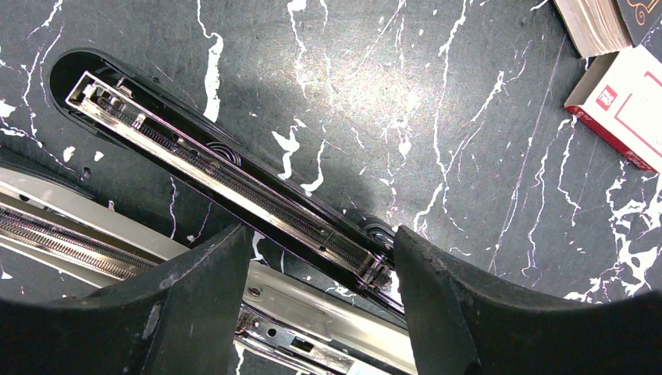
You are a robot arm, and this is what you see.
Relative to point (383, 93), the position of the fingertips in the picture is lower.
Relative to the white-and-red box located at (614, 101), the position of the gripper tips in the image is lower.
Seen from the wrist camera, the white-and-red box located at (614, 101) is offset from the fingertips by 145 mm to the right.
